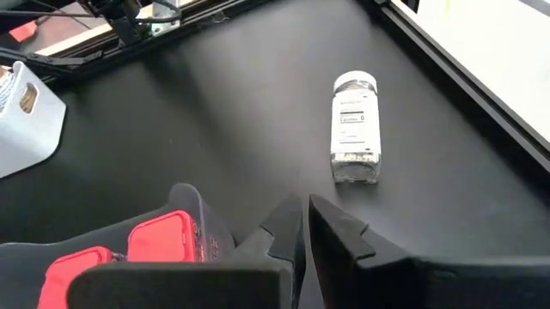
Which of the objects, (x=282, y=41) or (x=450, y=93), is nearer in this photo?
(x=450, y=93)

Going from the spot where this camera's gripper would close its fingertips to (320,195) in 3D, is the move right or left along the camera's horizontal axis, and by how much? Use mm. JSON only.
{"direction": "right", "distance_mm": 30}

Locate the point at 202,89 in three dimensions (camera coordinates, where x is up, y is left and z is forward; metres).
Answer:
(0.098, 0.113, 0.409)

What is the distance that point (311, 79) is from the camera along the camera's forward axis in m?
0.37

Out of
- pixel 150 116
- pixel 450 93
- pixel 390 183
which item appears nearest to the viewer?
pixel 390 183

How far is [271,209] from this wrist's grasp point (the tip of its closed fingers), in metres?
0.17

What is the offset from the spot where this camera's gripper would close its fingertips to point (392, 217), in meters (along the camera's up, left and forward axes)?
(-0.036, -0.089, 0.135)

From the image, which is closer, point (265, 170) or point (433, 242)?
point (433, 242)

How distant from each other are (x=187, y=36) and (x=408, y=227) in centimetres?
47.9

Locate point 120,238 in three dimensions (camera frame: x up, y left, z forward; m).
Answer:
(-0.073, 0.141, 0.246)

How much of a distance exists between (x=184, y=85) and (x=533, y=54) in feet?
5.38

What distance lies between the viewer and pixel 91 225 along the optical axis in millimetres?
318

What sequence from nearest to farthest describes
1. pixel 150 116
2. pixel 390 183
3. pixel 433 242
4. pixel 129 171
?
1. pixel 433 242
2. pixel 390 183
3. pixel 129 171
4. pixel 150 116

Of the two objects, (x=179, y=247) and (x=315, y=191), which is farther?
(x=315, y=191)

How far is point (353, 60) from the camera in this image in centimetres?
36.7

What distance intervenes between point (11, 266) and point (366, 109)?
337mm

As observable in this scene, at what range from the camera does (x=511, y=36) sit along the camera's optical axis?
54.53 inches

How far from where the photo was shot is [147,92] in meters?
0.44

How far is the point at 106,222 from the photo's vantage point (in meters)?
0.32

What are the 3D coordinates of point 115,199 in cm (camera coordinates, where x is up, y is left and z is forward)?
(-5.2, 19.6, 33.1)

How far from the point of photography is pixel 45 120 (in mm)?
402

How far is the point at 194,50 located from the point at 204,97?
0.426 feet

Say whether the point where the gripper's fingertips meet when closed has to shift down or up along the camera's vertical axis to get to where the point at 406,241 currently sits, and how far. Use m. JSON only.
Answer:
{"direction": "down", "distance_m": 0.053}

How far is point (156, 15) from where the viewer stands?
494 millimetres

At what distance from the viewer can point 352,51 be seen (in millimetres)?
378

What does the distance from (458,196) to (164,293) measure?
268 millimetres

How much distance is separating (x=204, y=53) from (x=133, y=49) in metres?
0.15
